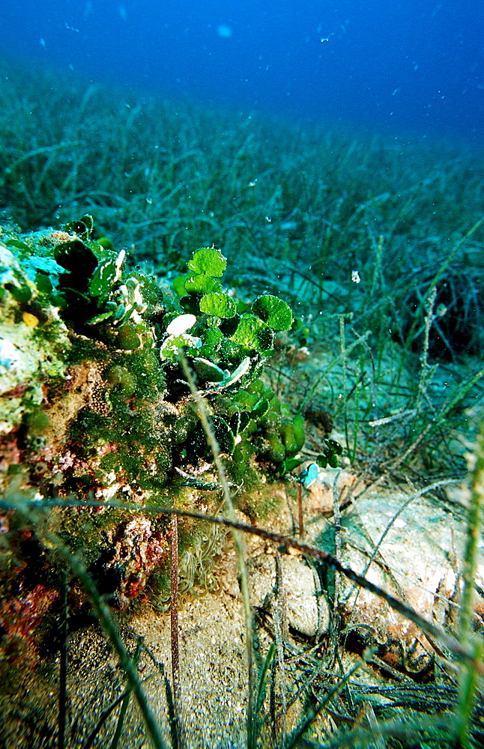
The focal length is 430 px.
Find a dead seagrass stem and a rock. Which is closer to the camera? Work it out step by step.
Dead seagrass stem: pixel (235, 534), depth ≈ 21.2 cm
Rock: pixel (295, 593), depth ≈ 32.1 cm
Depths: 21.2 < 32.1
Closer to the camera: dead seagrass stem
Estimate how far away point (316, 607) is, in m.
0.317
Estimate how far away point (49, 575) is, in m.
0.245
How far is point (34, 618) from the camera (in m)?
0.239
